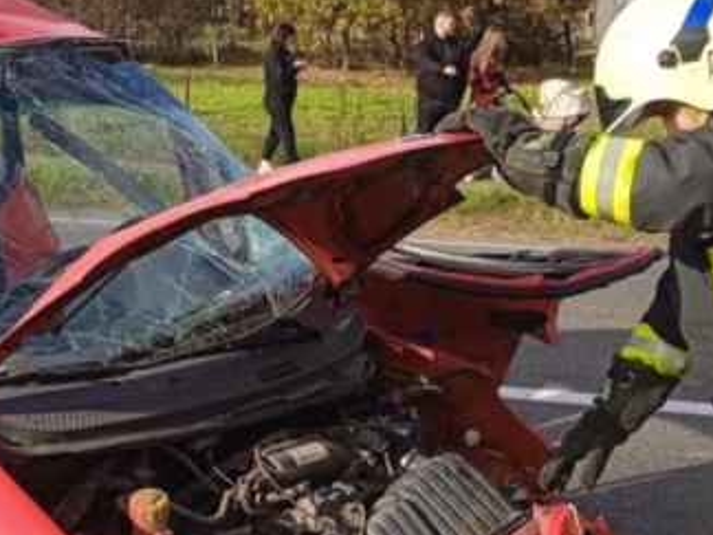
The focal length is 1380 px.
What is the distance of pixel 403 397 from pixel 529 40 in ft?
131

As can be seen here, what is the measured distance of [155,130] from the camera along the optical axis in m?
3.39

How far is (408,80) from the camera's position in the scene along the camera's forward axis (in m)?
36.4

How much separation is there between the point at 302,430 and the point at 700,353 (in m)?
0.83

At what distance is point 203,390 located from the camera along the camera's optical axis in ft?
8.67

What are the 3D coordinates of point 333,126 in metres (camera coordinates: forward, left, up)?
(15.78, 0.27, 1.60)

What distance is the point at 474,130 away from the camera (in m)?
2.48

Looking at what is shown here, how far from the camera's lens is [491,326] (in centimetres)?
378

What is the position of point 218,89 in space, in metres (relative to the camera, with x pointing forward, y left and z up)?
(26.25, 2.62, 3.38)

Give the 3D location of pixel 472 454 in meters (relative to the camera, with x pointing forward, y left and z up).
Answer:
(3.28, -0.27, -0.45)

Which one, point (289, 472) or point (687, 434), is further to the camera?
point (687, 434)

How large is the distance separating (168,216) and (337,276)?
0.90 meters

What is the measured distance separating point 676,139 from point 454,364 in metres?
1.17

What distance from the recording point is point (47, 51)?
330 centimetres

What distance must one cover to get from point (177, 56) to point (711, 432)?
86.5 ft

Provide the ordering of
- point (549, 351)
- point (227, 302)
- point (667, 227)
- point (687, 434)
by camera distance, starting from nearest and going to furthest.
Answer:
point (667, 227), point (227, 302), point (687, 434), point (549, 351)

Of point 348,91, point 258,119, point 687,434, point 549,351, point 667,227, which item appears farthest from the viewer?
point 348,91

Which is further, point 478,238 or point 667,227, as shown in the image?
point 478,238

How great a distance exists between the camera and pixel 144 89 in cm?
350

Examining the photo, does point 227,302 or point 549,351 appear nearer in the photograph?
point 227,302

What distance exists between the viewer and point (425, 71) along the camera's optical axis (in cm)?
1366

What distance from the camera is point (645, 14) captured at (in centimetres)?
258

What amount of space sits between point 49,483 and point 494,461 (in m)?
1.17
